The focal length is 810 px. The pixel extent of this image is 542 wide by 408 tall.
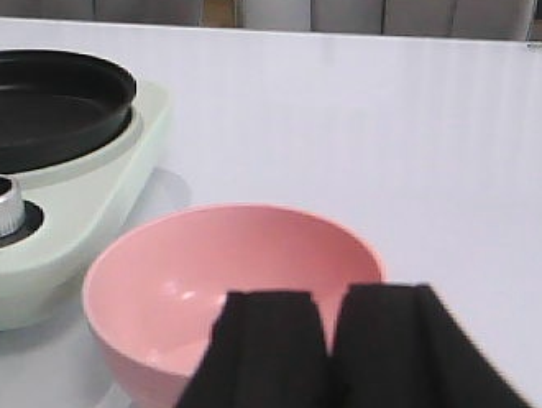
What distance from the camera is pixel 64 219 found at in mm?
405

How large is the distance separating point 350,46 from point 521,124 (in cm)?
24.2

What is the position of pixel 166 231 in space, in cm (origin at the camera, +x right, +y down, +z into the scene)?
(-5.1, 1.3, 40.3)

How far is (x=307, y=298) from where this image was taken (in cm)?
11.0

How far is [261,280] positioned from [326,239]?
0.128ft

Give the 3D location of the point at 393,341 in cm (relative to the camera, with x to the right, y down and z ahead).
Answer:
(1.5, 1.7, 10.1)

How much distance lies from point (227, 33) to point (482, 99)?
30.7cm

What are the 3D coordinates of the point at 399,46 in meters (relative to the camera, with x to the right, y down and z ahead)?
(0.139, -0.169, 0.857)

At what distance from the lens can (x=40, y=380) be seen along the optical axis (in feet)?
1.29

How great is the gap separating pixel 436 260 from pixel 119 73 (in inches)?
9.50

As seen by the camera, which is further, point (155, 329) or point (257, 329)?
point (155, 329)

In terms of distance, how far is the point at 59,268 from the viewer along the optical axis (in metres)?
0.38

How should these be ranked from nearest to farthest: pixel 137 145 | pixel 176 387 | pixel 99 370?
pixel 176 387, pixel 99 370, pixel 137 145

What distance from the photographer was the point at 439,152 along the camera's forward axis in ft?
2.04

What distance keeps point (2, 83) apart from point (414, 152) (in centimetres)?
30.6

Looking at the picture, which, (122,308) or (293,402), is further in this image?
(122,308)

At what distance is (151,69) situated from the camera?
78.0 centimetres

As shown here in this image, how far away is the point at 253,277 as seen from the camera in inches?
16.28

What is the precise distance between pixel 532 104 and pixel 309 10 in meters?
0.67

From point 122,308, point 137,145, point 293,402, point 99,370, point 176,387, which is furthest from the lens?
point 137,145

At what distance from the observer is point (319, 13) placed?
1.33 meters

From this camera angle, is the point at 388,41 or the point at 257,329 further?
the point at 388,41

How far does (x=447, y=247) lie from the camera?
0.50m
